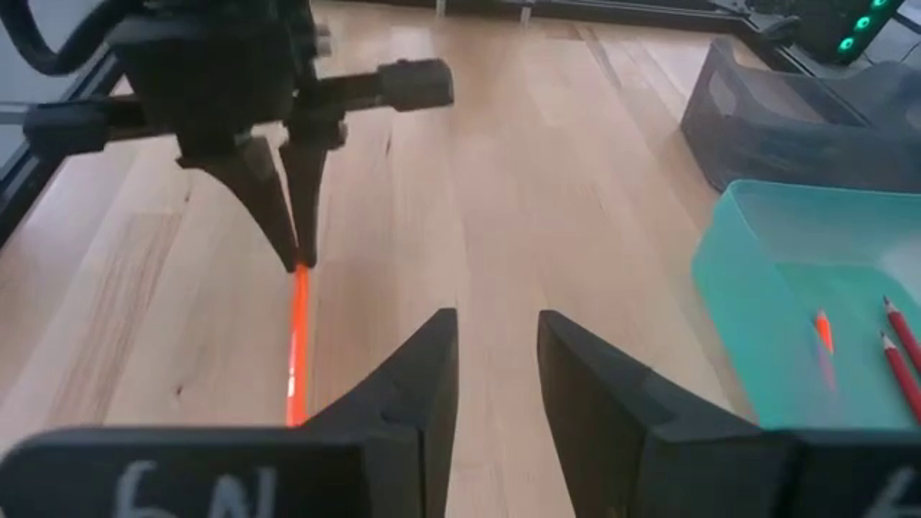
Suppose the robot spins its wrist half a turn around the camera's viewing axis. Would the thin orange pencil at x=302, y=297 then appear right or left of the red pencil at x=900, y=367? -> Right
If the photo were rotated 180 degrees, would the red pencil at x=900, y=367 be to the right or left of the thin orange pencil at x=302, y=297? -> Left
